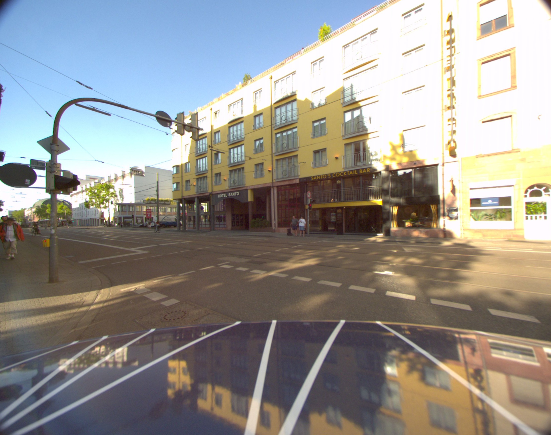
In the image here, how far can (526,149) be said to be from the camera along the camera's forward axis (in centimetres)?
1120

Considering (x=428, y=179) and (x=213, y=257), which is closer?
(x=213, y=257)

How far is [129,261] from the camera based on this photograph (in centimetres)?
874

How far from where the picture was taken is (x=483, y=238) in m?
12.2

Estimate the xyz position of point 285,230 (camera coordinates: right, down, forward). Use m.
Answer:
(0.96, 1.36, 20.40)

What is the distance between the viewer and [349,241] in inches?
562

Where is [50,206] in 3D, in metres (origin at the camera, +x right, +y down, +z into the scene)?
(-5.64, -0.28, 5.05)

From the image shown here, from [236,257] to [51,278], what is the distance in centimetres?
574

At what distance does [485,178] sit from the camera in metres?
12.1

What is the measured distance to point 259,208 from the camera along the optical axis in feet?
101

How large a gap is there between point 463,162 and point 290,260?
13.2m

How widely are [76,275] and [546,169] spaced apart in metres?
21.8

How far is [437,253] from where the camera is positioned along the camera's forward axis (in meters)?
8.97

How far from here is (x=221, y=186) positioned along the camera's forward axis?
25904 millimetres

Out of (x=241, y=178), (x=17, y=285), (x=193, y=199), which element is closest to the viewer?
(x=17, y=285)

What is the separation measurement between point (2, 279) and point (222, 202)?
82.2ft

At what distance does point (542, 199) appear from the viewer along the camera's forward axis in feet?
36.7

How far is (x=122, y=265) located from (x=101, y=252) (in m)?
5.11

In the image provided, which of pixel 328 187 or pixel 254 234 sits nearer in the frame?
pixel 328 187

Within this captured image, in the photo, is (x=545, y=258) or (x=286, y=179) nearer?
(x=545, y=258)

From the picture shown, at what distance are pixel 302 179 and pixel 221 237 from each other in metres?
9.47

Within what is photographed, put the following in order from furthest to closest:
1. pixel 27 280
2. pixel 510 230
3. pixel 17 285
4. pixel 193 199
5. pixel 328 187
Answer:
pixel 193 199 → pixel 328 187 → pixel 510 230 → pixel 27 280 → pixel 17 285

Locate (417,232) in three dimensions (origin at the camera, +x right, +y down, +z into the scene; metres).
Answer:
(9.82, 1.06, 14.03)
